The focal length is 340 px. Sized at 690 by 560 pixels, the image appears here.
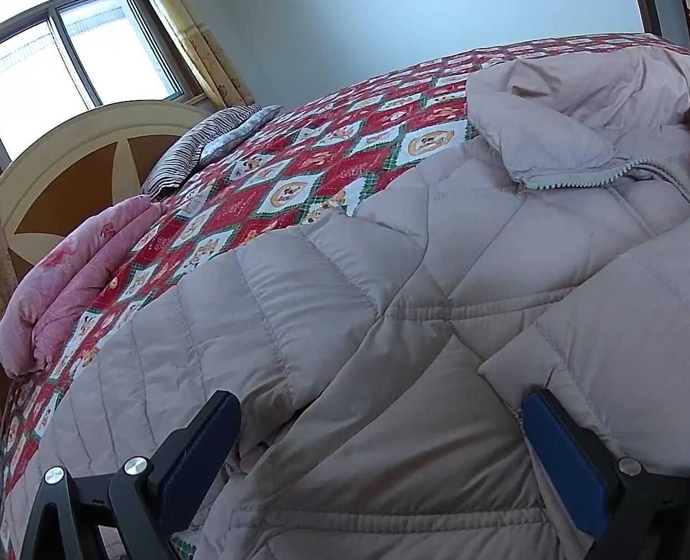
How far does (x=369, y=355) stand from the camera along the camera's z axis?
12.5cm

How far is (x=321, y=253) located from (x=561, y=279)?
0.122 m

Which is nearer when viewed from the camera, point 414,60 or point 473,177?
point 473,177

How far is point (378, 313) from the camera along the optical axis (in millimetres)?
140

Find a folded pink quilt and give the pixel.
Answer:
(83, 278)

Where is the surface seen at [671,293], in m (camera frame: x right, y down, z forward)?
(0.115, 0.003, 0.079)

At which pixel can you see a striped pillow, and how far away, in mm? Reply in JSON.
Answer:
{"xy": [182, 155], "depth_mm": 1089}

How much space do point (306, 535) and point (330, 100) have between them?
45.25 inches

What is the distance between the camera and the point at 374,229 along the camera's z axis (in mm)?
188

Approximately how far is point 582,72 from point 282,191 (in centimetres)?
37.3

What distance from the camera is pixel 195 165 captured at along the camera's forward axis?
1.103 m

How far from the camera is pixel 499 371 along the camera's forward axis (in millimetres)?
106

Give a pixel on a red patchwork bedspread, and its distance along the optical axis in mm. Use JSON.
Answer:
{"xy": [288, 174], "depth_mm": 480}

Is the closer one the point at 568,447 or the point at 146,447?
the point at 568,447

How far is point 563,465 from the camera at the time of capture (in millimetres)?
65

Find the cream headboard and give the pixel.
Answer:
[79, 163]

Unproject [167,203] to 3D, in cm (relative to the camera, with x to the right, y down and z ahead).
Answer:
(-57.0, -24.6, 95.9)

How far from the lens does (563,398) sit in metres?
0.082

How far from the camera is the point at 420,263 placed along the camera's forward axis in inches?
6.12

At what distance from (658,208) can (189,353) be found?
262 millimetres

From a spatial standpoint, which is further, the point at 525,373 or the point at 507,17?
the point at 507,17
